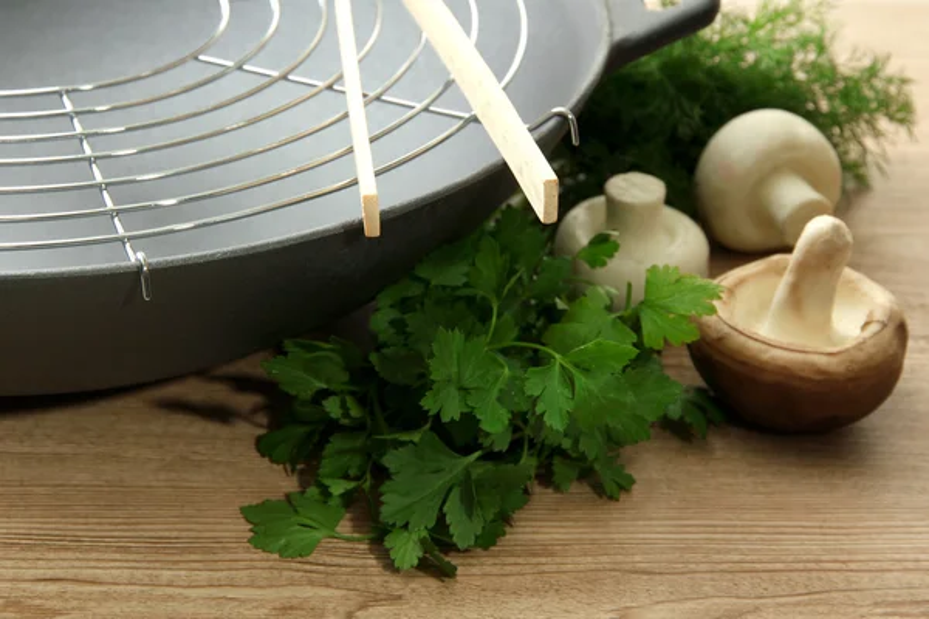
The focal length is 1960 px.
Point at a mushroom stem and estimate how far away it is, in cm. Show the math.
Position in the image: (810, 285)
Opposite edges: (791, 342), (833, 217)
Apparent size = sqrt((833 - 791)^2 + (342 - 217)^2) = 132 px
Physical size: about 3.9 cm
Distance = focal length * physical size / apparent size = 1960 * 3.9 / 132 = 57.9 cm
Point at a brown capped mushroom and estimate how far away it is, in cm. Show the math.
Position in the image: (802, 338)
Opposite edges: (709, 387), (887, 291)
Apparent size = sqrt((887 - 709)^2 + (387 - 291)^2) = 202 px
Physical size: about 5.9 cm
Distance = focal length * physical size / apparent size = 1960 * 5.9 / 202 = 57.2 cm
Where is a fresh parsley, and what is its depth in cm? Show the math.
Position in the image: (474, 398)
Opposite edges: (242, 509), (716, 287)
Apparent size = sqrt((716 - 242)^2 + (509 - 287)^2) = 523 px
Physical size: about 14.8 cm
Distance = focal length * physical size / apparent size = 1960 * 14.8 / 523 = 55.5 cm
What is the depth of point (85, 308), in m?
0.507
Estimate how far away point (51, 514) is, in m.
0.557
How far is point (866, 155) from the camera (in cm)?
72.5
